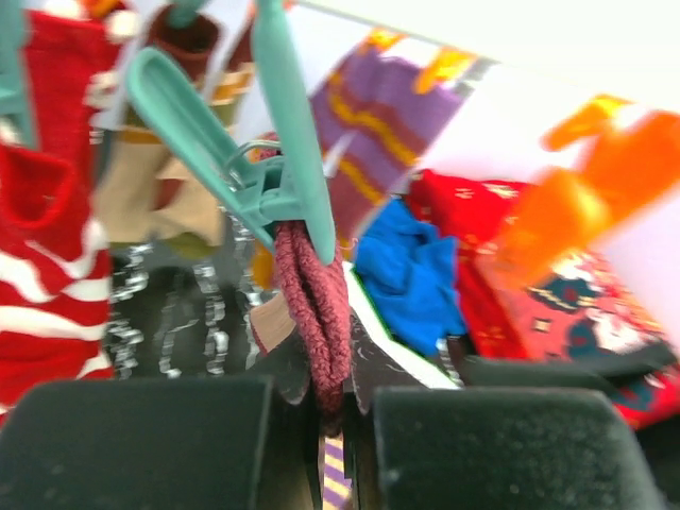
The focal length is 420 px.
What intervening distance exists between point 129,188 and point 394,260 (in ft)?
1.371

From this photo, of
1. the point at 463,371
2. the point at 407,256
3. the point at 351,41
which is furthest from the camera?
the point at 407,256

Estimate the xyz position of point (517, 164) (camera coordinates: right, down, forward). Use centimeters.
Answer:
(38.3, -20.6, 89.5)

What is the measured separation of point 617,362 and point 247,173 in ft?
0.834

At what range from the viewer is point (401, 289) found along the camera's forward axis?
0.672m

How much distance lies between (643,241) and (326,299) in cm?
99.1

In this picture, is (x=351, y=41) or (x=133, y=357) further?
(x=351, y=41)

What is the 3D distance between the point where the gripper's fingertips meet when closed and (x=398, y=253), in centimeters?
57.9

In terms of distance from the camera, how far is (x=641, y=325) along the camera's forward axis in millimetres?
731

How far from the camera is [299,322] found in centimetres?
9.1

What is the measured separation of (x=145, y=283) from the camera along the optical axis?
1.683ft

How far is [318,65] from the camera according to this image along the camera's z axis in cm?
60.5

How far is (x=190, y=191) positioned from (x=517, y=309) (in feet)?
1.794

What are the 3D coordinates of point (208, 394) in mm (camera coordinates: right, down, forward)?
(-12, 13, 38)

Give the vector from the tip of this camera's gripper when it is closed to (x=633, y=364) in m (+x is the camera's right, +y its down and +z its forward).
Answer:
(0.173, 0.043, 0.090)

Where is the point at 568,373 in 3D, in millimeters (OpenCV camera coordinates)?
(136, 69, 246)

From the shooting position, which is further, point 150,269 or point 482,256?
point 482,256

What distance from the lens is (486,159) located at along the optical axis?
863 millimetres

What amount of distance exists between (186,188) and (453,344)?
19.85 inches

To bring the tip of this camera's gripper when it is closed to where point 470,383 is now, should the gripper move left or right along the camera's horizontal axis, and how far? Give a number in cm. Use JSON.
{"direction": "right", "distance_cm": 8.3}

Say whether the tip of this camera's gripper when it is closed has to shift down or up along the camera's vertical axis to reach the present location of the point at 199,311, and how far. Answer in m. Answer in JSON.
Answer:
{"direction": "down", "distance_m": 0.048}

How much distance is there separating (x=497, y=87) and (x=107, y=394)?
79.5cm

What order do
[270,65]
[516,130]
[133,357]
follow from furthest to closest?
[516,130], [133,357], [270,65]

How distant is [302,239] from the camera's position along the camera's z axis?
9.3 centimetres

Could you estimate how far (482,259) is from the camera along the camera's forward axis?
2.449 ft

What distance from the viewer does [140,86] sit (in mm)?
75
